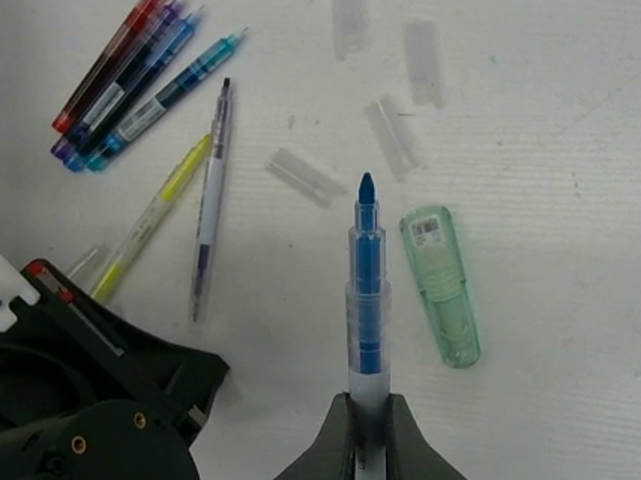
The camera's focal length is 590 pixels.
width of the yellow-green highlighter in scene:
2.4 centimeters
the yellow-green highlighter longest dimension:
8.5 centimeters
